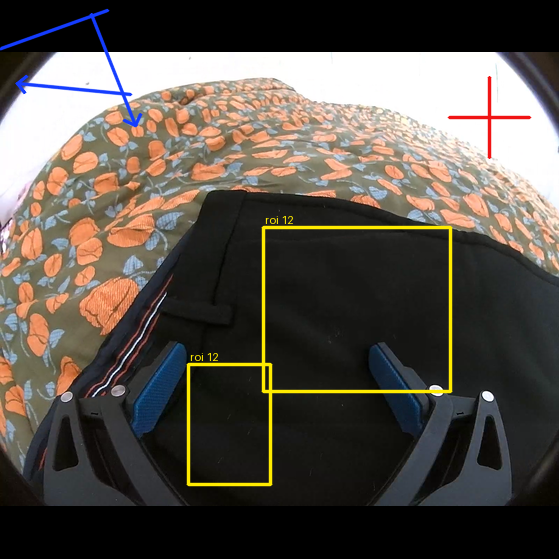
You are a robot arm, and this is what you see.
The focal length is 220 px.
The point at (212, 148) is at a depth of 0.292 m.
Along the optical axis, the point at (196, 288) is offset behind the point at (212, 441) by 0.048 m.
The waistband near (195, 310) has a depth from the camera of 0.116 m.
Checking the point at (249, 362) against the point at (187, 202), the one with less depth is the point at (249, 362).
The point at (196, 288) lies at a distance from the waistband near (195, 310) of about 0.015 m.
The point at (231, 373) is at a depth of 0.101 m.
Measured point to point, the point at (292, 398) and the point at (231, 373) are 0.033 m apart.
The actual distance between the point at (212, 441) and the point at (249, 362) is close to 0.047 m.
